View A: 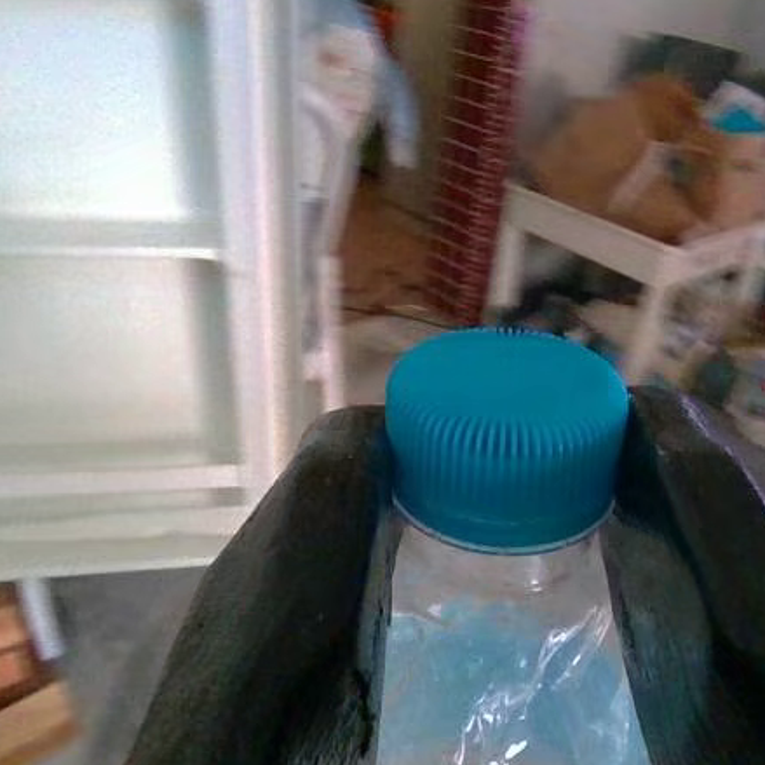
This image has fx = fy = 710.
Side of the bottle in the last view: right.
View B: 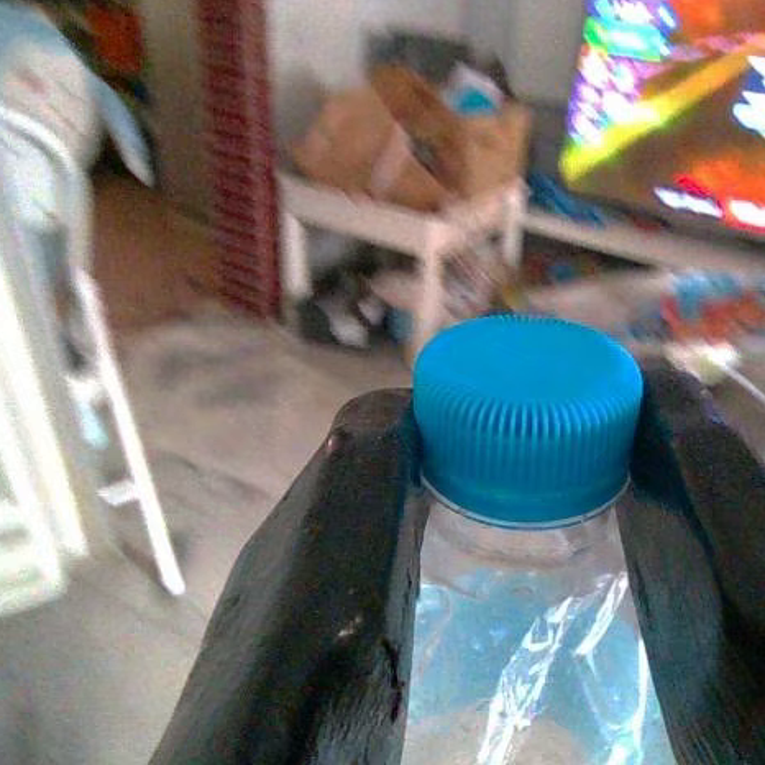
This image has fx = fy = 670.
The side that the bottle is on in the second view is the right.
